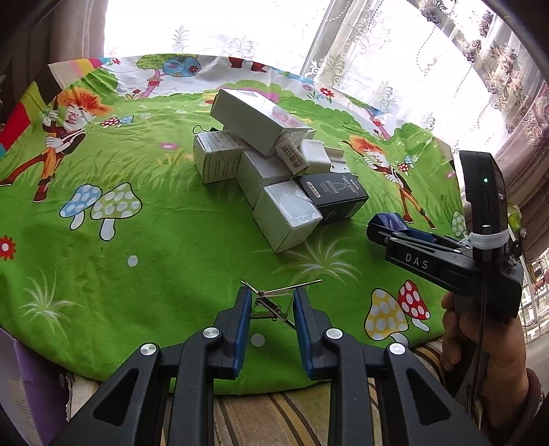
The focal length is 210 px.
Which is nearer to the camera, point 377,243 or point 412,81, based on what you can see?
point 377,243

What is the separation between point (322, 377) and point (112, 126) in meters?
0.39

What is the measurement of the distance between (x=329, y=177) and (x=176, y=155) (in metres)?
0.18

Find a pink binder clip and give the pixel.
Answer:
[271, 303]

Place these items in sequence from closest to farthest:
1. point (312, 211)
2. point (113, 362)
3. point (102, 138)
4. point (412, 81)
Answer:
point (113, 362), point (312, 211), point (102, 138), point (412, 81)

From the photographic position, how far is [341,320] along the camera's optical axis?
165 millimetres

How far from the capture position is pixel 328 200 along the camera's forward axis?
0.18 m

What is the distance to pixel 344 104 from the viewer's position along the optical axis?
48.3cm

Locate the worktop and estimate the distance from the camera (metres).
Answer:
(155, 212), 0.171 metres

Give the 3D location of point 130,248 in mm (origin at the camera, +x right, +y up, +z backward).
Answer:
(-114, -10, -146)

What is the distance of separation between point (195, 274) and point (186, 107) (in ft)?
1.01

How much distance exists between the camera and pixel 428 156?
37.0 centimetres

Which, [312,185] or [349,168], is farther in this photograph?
[349,168]

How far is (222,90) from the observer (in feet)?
0.57

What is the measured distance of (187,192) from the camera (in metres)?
0.19

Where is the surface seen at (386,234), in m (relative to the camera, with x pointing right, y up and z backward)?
(0.122, 0.003, -0.200)

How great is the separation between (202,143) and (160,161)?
2.64 inches

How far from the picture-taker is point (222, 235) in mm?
180

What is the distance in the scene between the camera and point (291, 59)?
0.46m
